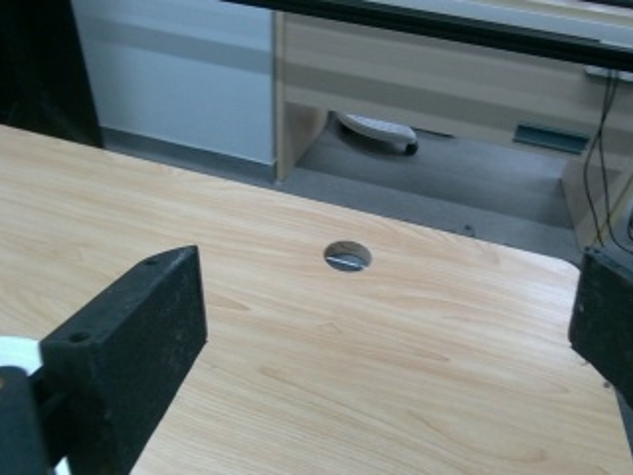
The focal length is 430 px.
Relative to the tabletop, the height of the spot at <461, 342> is 0.0 inches.
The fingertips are 8.4 inches off the tabletop.
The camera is 11.3 inches above the tabletop.
